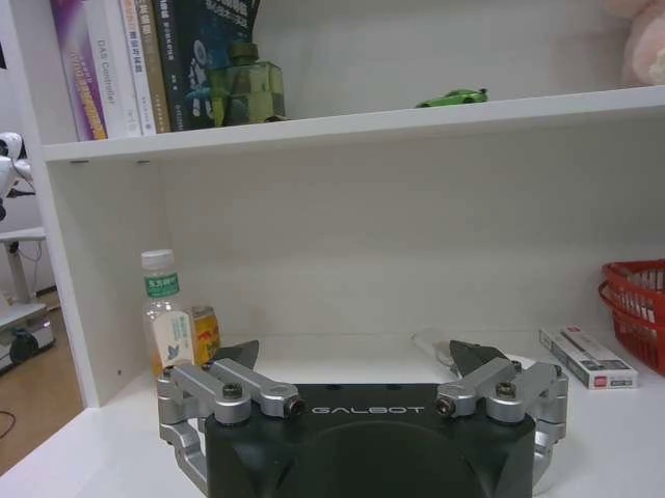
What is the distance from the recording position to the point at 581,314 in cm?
65.9

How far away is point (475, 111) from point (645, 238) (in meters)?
0.423

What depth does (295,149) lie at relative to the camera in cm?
66.7

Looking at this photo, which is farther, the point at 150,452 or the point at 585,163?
the point at 585,163

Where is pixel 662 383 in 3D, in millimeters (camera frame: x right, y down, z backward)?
(412, 161, -504)

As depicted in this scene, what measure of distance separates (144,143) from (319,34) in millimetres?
334

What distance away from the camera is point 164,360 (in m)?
0.528

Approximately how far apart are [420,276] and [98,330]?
1.605ft

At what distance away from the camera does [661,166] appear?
0.596 m

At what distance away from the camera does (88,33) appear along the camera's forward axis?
0.498 m

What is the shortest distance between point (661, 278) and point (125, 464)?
77.4 cm

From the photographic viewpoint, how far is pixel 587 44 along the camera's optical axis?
0.578 m

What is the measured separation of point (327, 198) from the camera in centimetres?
67.8

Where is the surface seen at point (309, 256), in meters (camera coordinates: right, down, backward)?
(-0.040, 0.004, -0.706)

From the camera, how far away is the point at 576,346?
0.568 metres

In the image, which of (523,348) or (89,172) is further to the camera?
(523,348)

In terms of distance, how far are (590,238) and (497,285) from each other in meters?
0.158

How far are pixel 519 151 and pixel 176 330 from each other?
1.833 ft

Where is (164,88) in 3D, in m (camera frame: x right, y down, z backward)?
(-0.204, -0.203, -0.494)

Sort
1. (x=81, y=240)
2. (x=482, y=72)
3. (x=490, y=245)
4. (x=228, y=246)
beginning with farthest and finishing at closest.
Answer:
(x=228, y=246)
(x=490, y=245)
(x=482, y=72)
(x=81, y=240)

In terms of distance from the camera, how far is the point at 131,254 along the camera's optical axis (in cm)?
63.0

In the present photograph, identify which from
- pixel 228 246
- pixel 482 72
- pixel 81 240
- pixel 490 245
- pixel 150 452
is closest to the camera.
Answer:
pixel 150 452

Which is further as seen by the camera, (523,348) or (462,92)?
(523,348)
